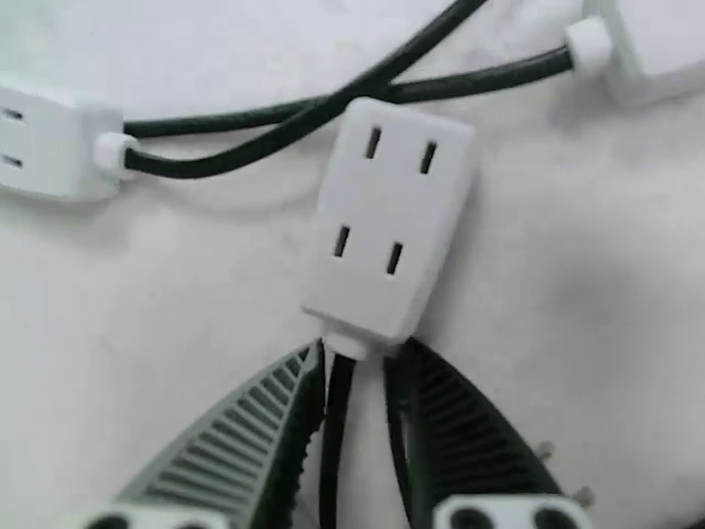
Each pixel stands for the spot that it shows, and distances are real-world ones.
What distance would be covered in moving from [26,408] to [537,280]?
0.531 ft

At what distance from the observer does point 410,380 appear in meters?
0.110

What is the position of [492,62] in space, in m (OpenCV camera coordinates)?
(0.034, -0.050, 0.122)

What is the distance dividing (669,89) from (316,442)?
0.117 m

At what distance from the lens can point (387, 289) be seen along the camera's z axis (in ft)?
0.366

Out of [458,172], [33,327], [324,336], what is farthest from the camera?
[33,327]

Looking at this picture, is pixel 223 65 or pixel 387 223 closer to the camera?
pixel 387 223

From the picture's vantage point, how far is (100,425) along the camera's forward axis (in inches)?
6.09

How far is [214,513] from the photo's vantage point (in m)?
0.077

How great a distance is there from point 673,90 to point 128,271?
0.147m

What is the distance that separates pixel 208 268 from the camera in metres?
0.144

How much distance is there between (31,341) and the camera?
0.528 feet

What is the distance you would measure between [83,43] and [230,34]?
0.166 ft

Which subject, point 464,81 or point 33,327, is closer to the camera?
point 464,81

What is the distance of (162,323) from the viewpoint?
0.148 metres

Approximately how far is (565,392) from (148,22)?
0.504 feet

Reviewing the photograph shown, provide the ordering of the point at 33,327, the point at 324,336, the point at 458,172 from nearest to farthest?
the point at 458,172 → the point at 324,336 → the point at 33,327

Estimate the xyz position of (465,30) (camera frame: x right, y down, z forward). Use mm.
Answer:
(28, -58, 124)

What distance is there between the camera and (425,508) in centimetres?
8.0

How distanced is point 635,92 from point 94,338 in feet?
0.520

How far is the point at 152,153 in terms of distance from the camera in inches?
5.81

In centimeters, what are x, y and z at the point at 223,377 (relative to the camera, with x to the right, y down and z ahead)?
(-3.7, 3.2, 14.3)
